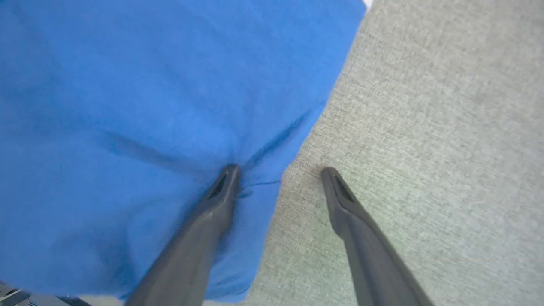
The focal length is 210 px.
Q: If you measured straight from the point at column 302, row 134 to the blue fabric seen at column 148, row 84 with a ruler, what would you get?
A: approximately 7.4 centimetres
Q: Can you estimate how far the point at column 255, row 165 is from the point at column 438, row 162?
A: approximately 8.7 centimetres
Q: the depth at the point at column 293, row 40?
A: approximately 9.5 centimetres
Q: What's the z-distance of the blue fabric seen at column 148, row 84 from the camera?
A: approximately 9.4 centimetres
